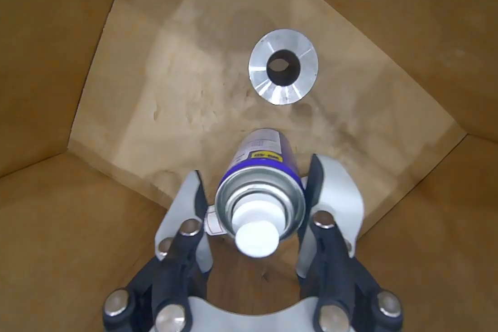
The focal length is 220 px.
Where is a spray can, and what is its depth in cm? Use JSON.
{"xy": [260, 204], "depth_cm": 8.5}
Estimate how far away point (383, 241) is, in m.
0.19
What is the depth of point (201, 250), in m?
0.08
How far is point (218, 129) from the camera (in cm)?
18.4
